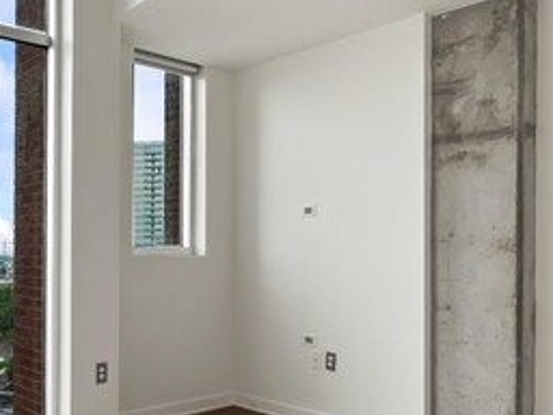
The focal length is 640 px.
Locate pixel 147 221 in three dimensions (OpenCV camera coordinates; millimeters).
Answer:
(-908, 100, 4404)

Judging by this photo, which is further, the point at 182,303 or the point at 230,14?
the point at 182,303

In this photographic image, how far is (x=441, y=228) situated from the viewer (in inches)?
151

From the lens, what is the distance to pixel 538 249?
3.64 metres

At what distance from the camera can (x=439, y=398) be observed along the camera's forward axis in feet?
12.4

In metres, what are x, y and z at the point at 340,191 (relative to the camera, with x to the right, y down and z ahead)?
(0.38, -0.09, 4.28)

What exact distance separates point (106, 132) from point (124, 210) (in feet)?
2.06

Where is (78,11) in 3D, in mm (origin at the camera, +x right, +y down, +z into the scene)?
(-1115, -1092, 3537)

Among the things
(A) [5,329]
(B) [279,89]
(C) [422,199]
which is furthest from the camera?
(B) [279,89]

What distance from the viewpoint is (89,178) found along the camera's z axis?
11.6 feet

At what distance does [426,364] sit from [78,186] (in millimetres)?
2193

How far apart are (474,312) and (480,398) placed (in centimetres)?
46

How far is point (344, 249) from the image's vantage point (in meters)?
4.24

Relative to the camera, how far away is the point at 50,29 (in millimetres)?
3578

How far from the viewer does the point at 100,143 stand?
3.59m

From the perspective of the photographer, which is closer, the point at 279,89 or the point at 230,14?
the point at 230,14

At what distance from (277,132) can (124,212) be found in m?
1.26

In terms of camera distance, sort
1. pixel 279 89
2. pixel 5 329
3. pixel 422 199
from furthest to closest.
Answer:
pixel 279 89, pixel 422 199, pixel 5 329

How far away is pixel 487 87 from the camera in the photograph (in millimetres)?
3704

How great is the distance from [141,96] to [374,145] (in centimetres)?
157

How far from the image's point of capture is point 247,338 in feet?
15.5

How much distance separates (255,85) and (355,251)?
1465 mm

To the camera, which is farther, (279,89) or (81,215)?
(279,89)
